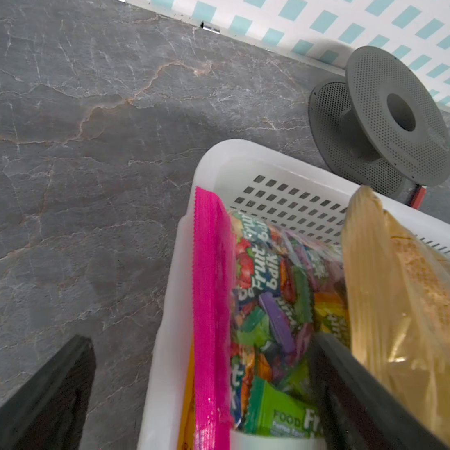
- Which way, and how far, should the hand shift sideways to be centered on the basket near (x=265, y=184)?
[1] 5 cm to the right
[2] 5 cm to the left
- [1] 5 cm to the right
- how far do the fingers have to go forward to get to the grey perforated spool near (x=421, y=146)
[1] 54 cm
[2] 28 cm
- [2] 28 cm
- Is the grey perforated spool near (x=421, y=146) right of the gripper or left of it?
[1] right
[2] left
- [1] right
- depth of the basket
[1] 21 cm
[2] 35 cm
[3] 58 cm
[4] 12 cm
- [1] 21 cm
